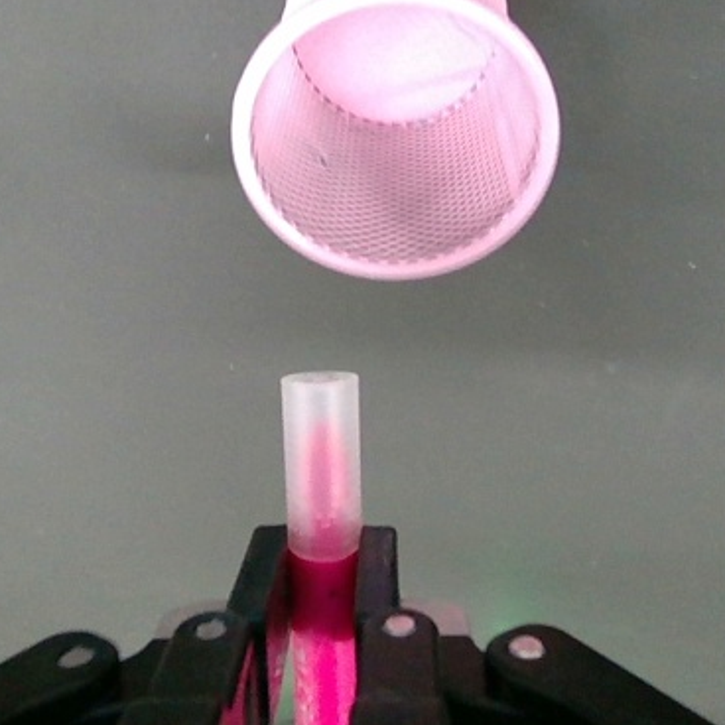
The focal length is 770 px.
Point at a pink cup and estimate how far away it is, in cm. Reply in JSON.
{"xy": [396, 129], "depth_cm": 30.4}
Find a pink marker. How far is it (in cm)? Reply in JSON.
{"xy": [318, 400], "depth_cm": 15.5}
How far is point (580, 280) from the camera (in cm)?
36.3
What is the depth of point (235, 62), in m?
0.296
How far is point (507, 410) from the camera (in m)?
0.423
